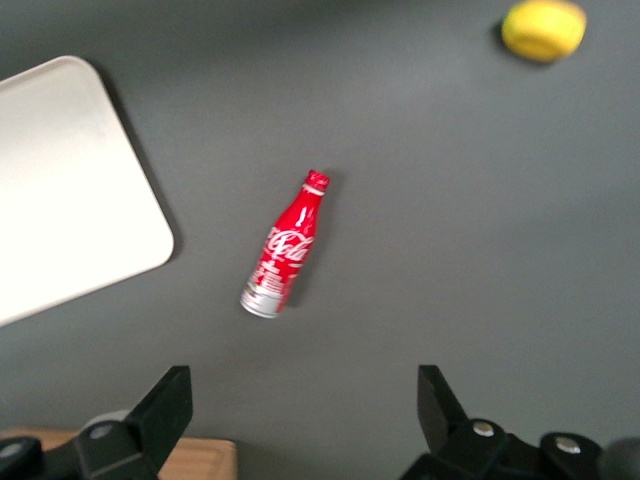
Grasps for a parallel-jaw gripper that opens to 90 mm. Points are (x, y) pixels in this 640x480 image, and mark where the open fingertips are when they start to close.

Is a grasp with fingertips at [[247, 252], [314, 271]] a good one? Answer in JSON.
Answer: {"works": true}

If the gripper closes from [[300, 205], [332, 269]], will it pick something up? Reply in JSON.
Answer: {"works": false, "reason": "finger_hits_object"}

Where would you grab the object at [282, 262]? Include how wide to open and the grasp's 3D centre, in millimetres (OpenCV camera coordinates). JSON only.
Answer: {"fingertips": [[261, 231], [316, 255]], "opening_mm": 72, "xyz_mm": [-43, 3, 473]}

